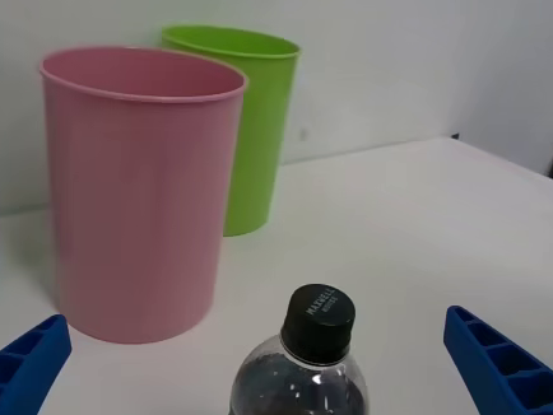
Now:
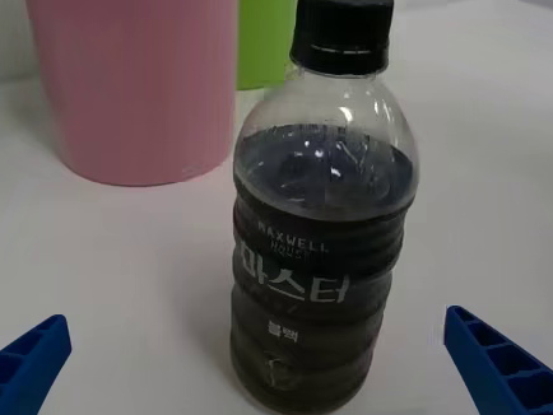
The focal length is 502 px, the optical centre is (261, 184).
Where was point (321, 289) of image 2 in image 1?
out of view
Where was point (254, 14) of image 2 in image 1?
[239, 177]
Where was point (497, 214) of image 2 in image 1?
[438, 386]
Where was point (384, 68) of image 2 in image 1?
[345, 354]
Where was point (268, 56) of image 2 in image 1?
[248, 209]
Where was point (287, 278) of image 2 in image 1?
out of view
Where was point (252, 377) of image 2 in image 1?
out of view
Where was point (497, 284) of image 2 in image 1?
out of view
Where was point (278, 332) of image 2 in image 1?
out of view
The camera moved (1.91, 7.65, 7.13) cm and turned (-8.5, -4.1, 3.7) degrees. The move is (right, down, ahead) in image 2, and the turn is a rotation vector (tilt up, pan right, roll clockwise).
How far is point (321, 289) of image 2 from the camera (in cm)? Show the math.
In image 1: out of view, so can't triangulate
Estimated depth ≈ 18.0 cm
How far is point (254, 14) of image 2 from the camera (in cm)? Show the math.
In image 1: (239, 177)
Lens distortion: small
Without the rotation = (239, 177) rotated by (8.5, 4.1, -3.7) degrees = (272, 102)
Shift in y = 102 - 14 = 88 px
Pixels from centre = 102 - 184 = -82 px
Depth = (focal length * move down - pixels from centre * move ahead) / shift = (502 * 7.65 - (-82) * 7.13) / 88 = (3840.3 - (-584.66)) / 88 = 4424.96 / 88 = 50.3 cm
